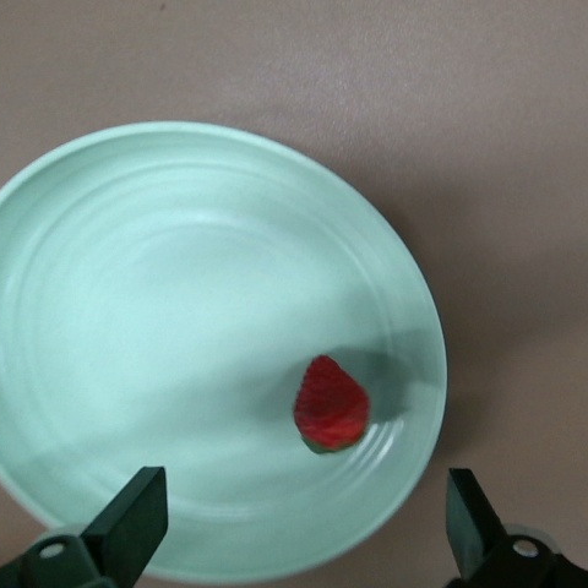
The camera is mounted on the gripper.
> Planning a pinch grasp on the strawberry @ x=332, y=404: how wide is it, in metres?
around 0.032 metres
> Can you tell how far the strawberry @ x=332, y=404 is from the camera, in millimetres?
around 186 millimetres
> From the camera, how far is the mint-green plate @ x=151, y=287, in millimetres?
around 196 millimetres
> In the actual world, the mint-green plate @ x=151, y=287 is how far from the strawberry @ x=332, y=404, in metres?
around 0.089 metres
